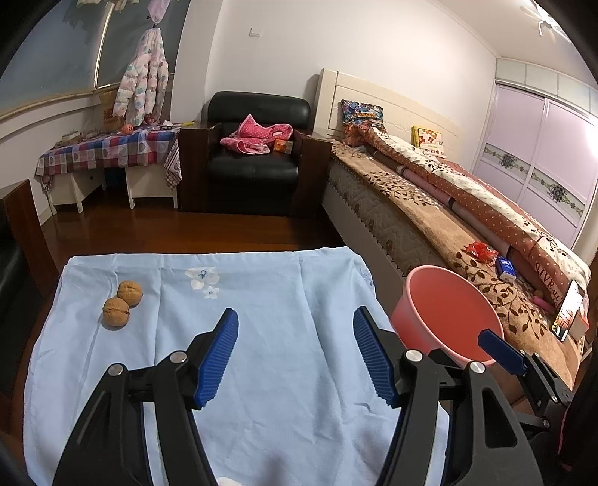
(1) I want to know how far the spot at pixel (117, 300) is from the pale blue floral cloth @ (268, 340). No need to be exact. Tell me briefly.
Solution: ~0.2m
(2) What depth does the camera see the spot at pixel (334, 64) at? No need to be exact. Answer in a sentence.
Solution: I'd say 1.5m.
(3) How far is the spot at pixel (173, 208) to the spot at pixel (313, 207)? No need to be exact. Answer in a sentence.
Solution: It's about 0.9m.
(4) Quick sanity check: the spot at pixel (431, 83) more than 3m out from the camera?
Solution: no
(5) What depth does the camera see the spot at pixel (432, 279) at? No need to be exact. Answer in a sentence.
Solution: I'd estimate 0.4m.
